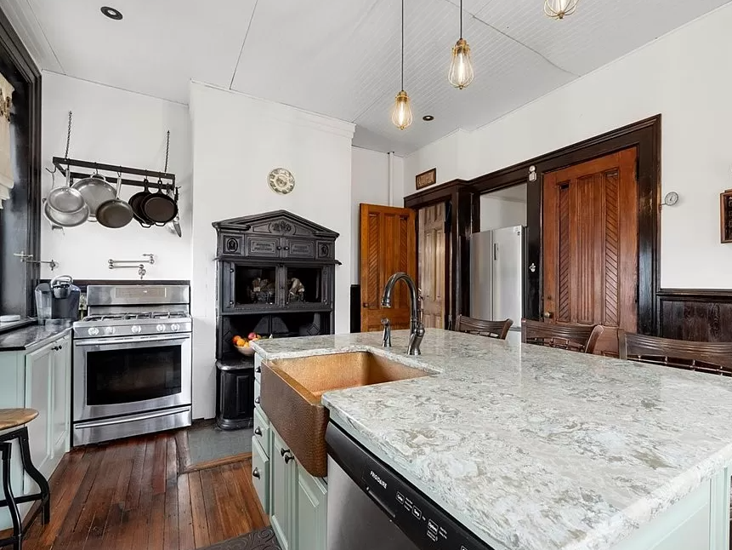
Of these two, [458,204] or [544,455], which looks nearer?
[544,455]

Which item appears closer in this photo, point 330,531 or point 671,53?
point 330,531

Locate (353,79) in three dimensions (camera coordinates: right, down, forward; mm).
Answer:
(-92, -1690, 3378)

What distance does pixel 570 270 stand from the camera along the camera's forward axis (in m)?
3.10

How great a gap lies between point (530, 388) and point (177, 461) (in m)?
2.60

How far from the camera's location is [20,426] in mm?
1964

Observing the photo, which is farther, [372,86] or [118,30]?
[372,86]

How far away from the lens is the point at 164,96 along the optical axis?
3.83m

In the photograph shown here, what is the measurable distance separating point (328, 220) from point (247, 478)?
2.52m

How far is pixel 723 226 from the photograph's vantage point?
2.14m

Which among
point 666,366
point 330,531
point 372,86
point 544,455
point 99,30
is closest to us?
point 544,455

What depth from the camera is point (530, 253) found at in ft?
11.4

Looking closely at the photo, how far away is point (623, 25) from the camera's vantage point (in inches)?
96.2

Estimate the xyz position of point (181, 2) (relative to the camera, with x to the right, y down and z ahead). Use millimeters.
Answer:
(-1148, -1718, 2552)

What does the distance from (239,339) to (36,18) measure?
2.66 metres

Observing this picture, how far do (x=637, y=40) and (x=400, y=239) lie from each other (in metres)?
2.96

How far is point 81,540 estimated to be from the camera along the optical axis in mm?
1920

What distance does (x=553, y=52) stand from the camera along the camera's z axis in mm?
2782

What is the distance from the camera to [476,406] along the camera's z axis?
0.95m

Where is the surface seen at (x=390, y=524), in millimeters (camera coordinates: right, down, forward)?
(54, 509, 773)

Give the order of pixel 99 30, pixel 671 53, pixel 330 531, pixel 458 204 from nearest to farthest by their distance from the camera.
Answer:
pixel 330 531 < pixel 671 53 < pixel 99 30 < pixel 458 204

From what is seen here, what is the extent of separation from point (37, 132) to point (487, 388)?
13.0 ft

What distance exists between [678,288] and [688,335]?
1.01ft
